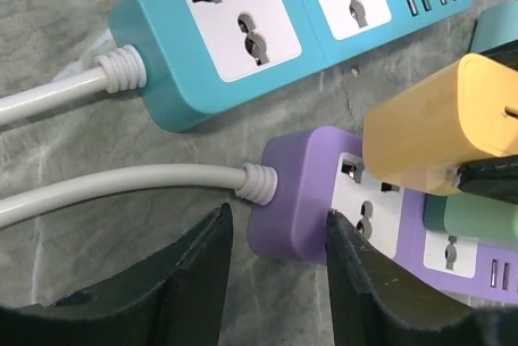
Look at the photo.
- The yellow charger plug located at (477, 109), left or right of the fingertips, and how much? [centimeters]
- Around 5.2 centimeters to the right.
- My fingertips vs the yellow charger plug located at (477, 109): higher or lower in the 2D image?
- The fingertips are lower in the 2D image.
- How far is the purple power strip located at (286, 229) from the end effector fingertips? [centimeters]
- 0.4 centimeters, roughly.
